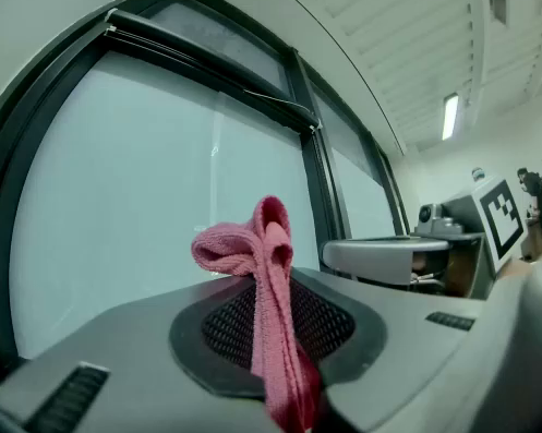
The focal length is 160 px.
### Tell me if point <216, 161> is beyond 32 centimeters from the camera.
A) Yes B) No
A

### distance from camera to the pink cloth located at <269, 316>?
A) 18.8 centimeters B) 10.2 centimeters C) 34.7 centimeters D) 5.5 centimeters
B

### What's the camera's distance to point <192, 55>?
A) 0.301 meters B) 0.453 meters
A

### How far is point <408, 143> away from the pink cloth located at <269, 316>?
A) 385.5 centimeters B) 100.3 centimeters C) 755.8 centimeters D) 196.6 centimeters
A

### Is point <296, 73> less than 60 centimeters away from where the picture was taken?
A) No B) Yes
A

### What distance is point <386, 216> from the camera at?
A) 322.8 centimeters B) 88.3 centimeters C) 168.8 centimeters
C

